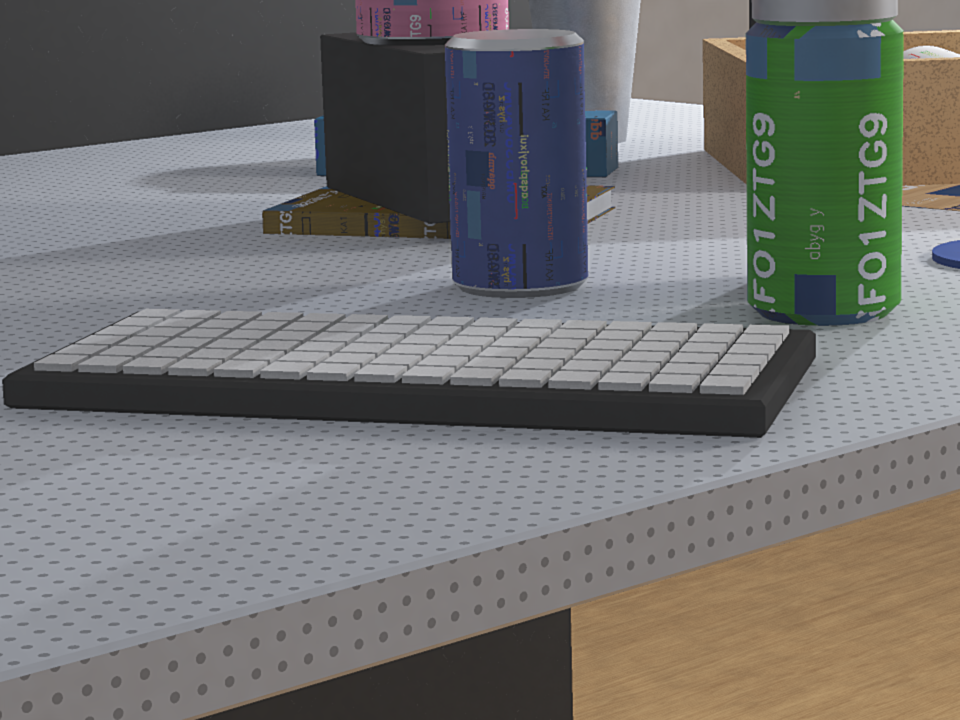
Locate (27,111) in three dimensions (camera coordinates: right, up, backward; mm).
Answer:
(-325, 178, -1740)

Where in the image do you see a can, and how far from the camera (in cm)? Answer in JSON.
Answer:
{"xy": [517, 162], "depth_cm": 113.2}

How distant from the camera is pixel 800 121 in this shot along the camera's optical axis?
1044 mm

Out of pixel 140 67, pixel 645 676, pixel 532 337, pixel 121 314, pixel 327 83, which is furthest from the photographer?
pixel 645 676

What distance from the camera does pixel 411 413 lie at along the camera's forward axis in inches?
35.73

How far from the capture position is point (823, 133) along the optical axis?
104.2 cm

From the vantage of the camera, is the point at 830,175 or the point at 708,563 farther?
the point at 830,175

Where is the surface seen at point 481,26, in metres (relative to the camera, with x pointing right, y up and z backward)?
(0.001, 0.182, -1.325)

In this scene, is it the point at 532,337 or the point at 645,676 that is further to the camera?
the point at 645,676

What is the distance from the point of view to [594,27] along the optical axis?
65.62 inches

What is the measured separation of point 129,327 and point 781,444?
0.302 metres

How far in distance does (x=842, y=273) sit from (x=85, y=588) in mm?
445

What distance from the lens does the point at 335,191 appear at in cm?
142.0

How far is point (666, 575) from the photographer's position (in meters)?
0.809

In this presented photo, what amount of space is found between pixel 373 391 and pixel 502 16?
0.477 meters

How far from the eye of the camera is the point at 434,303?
114.3 centimetres

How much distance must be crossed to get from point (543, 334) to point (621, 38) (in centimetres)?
73.1

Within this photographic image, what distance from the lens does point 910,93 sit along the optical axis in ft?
4.764
